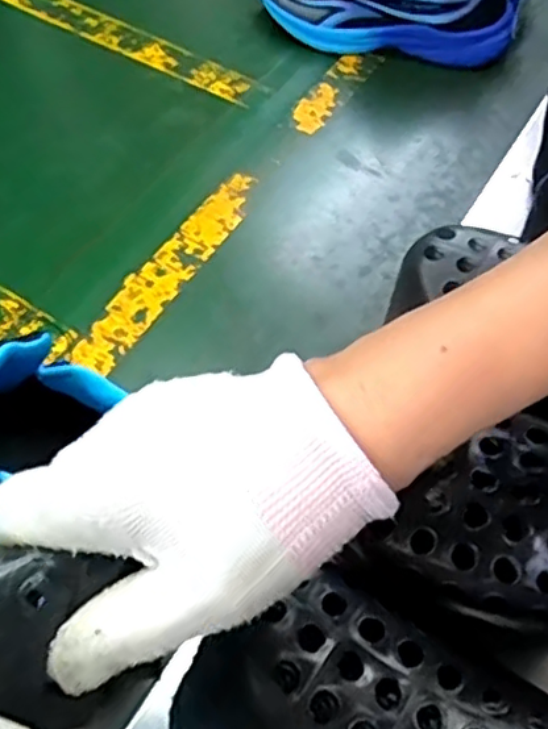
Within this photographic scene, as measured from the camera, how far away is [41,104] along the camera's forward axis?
0.68 metres

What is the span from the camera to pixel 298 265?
0.60 metres

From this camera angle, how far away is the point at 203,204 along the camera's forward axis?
0.62m

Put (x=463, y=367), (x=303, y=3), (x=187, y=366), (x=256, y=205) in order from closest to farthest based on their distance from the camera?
1. (x=463, y=367)
2. (x=187, y=366)
3. (x=256, y=205)
4. (x=303, y=3)

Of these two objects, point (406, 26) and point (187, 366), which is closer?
point (187, 366)

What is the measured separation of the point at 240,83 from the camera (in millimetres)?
700

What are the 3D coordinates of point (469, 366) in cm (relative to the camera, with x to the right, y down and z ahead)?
(5.8, 0.0, 22.1)

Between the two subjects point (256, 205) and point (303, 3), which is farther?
point (303, 3)

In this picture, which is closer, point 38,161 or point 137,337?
point 137,337

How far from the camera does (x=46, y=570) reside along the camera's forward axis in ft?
0.76

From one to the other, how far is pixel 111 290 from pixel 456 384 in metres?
0.41

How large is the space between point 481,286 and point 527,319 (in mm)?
20

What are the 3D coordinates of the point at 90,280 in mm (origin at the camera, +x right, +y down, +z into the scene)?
(-142, -65, 586)

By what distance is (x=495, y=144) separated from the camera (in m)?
0.66

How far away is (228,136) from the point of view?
665 mm

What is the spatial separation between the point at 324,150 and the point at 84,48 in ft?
0.89

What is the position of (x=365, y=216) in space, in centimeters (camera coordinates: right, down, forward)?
(7.6, -12.3, 61.2)

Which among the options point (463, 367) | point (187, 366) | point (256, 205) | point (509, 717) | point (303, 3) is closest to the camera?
point (463, 367)

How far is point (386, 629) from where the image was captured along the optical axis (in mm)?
285

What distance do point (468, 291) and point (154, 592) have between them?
0.13m

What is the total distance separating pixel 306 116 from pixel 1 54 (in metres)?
0.30

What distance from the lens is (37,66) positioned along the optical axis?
702 millimetres

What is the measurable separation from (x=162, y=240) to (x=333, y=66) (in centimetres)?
26.9
